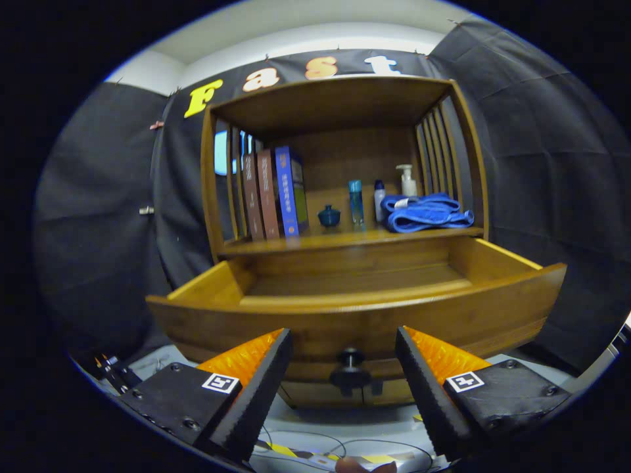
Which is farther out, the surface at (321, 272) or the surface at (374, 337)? the surface at (321, 272)
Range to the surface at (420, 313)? 15.4 cm
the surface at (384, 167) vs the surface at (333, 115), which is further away the surface at (384, 167)
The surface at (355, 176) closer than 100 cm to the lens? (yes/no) yes
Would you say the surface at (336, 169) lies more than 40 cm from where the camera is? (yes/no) yes
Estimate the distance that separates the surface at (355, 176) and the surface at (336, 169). 7.1 cm
